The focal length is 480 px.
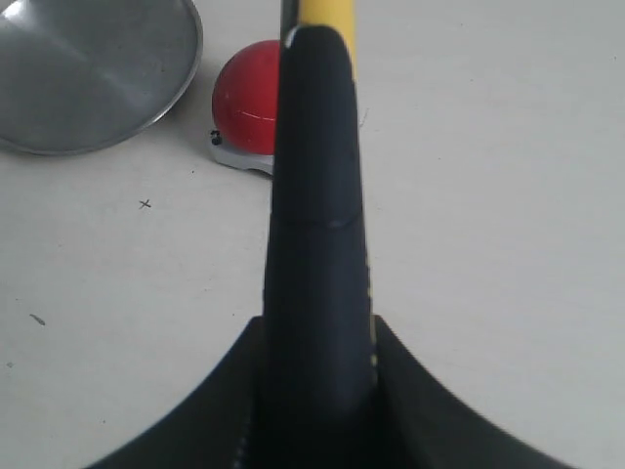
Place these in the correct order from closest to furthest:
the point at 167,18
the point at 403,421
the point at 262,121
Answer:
the point at 403,421, the point at 262,121, the point at 167,18

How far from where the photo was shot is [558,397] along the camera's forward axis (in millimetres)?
288

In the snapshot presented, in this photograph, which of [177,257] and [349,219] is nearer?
[349,219]

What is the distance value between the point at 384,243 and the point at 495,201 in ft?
0.28

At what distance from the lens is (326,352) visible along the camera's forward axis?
74 millimetres

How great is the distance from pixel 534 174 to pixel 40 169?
370 mm

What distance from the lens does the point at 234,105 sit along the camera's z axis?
1.049 feet

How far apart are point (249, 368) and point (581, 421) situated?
10.84 inches

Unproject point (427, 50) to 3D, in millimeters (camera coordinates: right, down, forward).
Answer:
(95, -136, 397)

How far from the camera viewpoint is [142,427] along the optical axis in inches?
11.71

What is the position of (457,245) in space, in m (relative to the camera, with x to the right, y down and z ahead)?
(0.100, 0.020, 0.329)

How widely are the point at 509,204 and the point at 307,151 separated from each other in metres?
0.29

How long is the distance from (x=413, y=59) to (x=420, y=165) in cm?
9.9

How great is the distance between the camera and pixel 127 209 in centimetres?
35.7

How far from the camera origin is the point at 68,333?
324mm

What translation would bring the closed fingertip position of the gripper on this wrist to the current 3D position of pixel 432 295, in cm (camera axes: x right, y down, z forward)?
(7.8, 1.8, 19.7)

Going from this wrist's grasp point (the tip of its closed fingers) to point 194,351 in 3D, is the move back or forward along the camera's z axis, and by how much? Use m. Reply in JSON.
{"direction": "forward", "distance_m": 0.193}

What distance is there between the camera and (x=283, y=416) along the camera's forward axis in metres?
0.07

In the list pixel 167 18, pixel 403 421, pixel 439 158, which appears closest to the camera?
pixel 403 421

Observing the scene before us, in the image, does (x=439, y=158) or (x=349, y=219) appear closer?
(x=349, y=219)

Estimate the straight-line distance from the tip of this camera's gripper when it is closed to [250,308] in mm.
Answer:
207

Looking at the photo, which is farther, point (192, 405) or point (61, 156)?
point (61, 156)

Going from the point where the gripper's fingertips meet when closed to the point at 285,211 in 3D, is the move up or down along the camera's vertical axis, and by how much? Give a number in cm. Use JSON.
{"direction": "up", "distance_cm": 3.4}

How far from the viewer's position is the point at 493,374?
29.5 centimetres

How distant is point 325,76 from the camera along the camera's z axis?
0.09 m

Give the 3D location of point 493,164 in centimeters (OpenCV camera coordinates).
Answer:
(13.3, -3.7, 35.1)

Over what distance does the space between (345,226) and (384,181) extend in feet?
0.91
